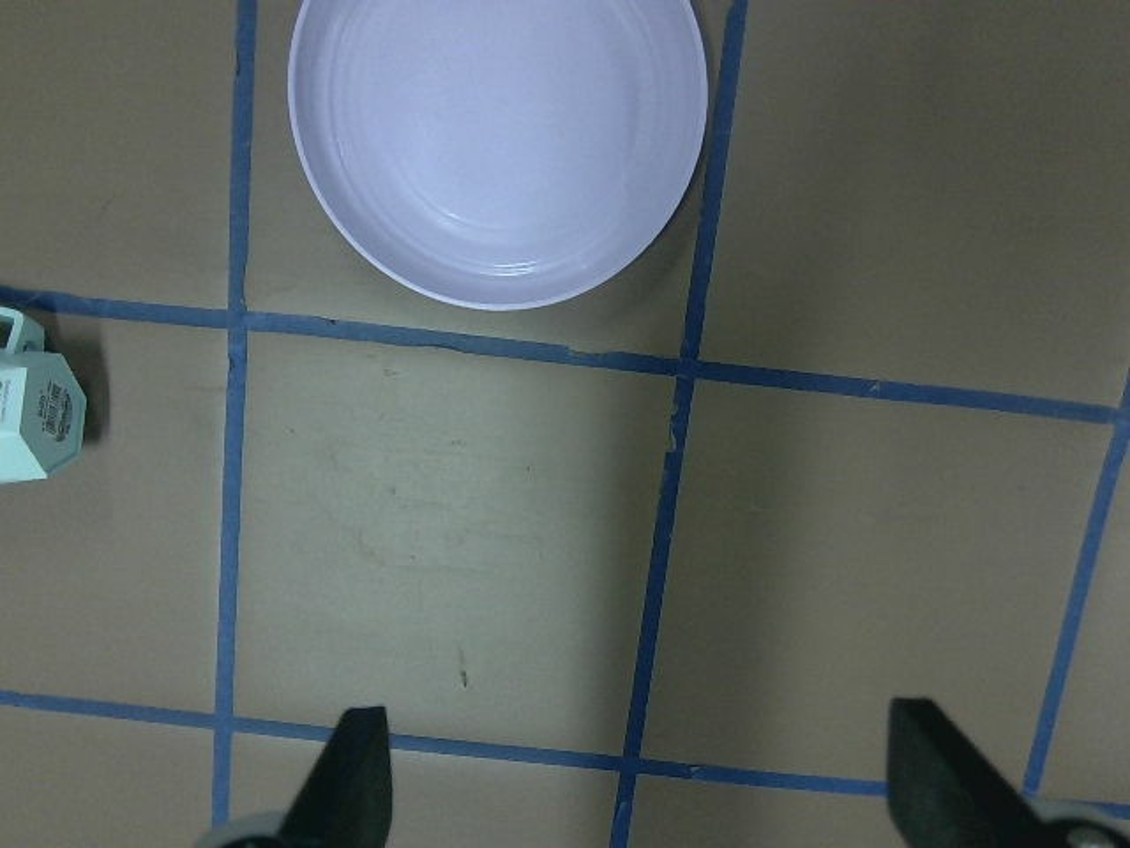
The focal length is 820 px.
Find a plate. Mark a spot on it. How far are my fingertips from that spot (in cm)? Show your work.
Where the fingertips would meet: at (633, 721), depth ≈ 16.0 cm
Plate: at (500, 149), depth ≈ 41.6 cm
Forward = object depth - fingertip depth = 41.6 - 16.0 = 25.6 cm
Right of the fingertips ≈ -4.8 cm
Down from the fingertips ≈ -19.9 cm
Straight-line distance = √(forward² + right² + down²) = √(25.6² + (-4.8)² + (-19.9)²) = 32.8 cm
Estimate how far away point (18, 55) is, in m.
0.41
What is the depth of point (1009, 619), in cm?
47.1
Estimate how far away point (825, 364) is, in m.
0.44
